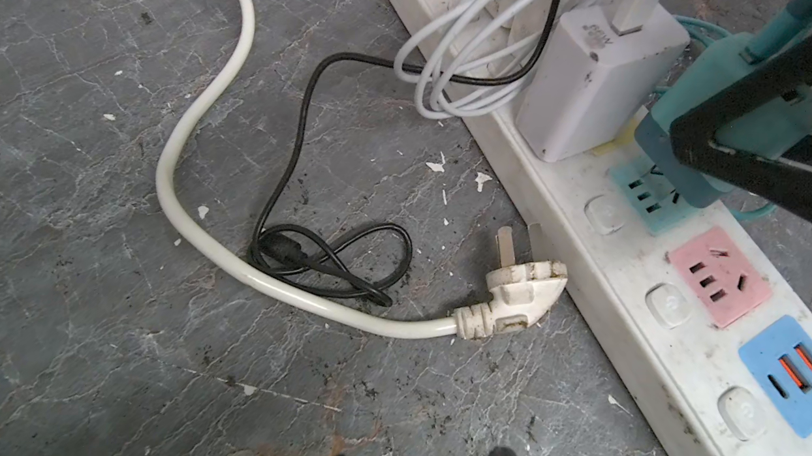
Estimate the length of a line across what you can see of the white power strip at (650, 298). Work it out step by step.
Physical size: about 8.0 cm
Edges: (598, 340), (742, 228)
Size in pixels = sqrt((742 - 598)^2 + (340 - 228)^2) = 182 px
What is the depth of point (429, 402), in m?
0.177
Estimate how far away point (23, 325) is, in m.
0.169
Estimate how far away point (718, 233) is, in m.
0.193
